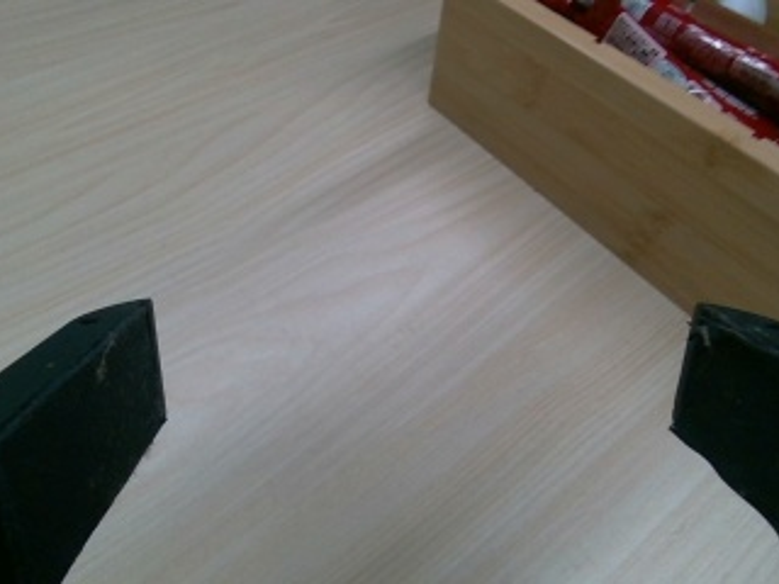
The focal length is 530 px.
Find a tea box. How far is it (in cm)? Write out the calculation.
Position in the image: (634, 183)
Endpoints: (621, 257), (711, 107)
Apparent span = sqrt((711 - 621)^2 + (257 - 107)^2) = 175 px
Real span ≈ 7.3 cm
Depth = focal length * real span / apparent span = 530 * 7.3 / 175 = 22.1 cm
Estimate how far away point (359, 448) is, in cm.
19.3
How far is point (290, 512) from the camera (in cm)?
18.0
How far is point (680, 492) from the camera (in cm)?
18.7
